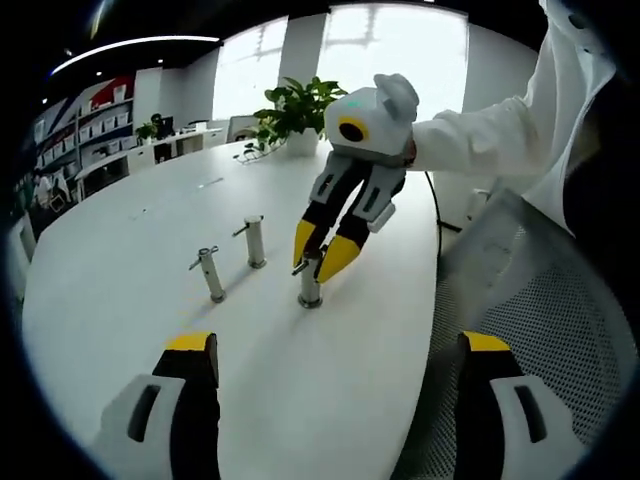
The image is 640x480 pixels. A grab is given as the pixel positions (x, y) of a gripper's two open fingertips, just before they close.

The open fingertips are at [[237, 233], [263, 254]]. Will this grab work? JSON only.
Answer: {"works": true}

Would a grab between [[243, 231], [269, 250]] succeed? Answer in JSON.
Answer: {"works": true}

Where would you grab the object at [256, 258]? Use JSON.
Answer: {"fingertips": [[233, 242], [272, 247]]}

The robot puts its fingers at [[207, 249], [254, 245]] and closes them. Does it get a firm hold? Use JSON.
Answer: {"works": false, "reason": "misses"}

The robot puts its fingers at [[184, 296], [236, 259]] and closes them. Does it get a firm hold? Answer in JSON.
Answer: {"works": true}

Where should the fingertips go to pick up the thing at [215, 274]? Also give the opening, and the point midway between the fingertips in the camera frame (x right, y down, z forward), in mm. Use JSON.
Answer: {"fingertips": [[199, 269], [223, 283]], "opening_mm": 37, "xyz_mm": [-125, 33, 188]}

